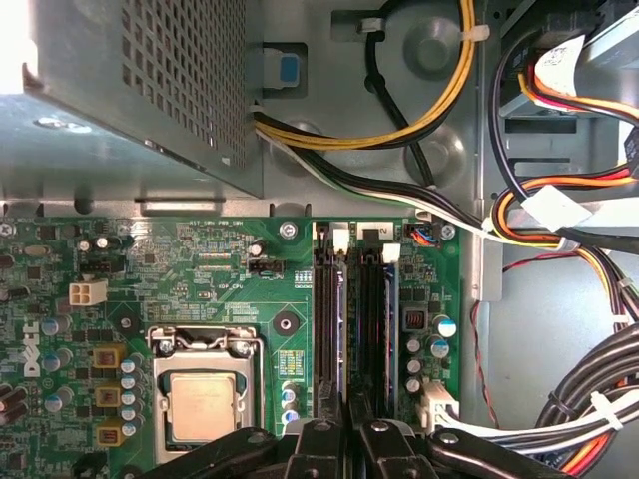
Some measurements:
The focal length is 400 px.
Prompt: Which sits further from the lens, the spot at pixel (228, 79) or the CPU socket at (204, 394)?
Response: The CPU socket at (204, 394) is further away.

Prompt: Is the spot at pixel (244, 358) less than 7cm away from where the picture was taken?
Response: no

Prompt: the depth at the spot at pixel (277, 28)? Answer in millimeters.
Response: Approximately 189mm.

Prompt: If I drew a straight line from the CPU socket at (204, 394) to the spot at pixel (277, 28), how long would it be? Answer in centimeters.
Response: Somewhere around 17.6cm.

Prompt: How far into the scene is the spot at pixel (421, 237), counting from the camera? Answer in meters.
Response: Around 0.180m.

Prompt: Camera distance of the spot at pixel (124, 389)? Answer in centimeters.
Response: About 18.1cm.

